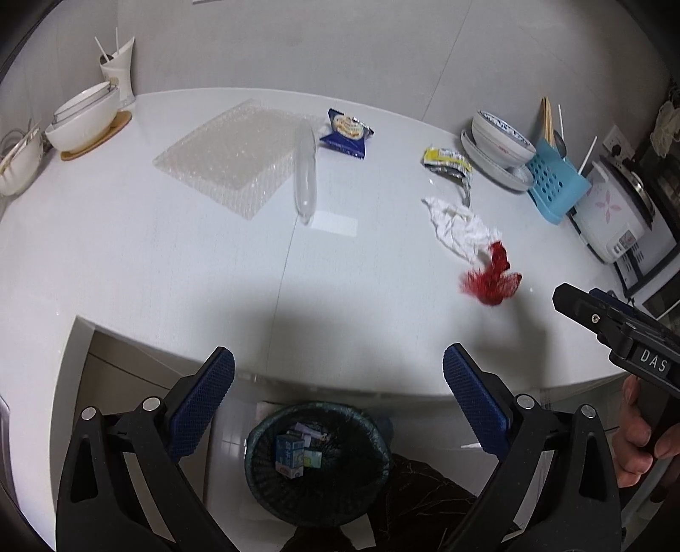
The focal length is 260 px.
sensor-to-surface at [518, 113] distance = 40.9 cm
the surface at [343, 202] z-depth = 29.2 cm
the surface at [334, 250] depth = 25.3 cm
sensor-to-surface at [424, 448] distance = 86.1 cm
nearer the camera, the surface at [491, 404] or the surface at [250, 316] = the surface at [491, 404]
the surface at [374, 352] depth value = 20.7 cm
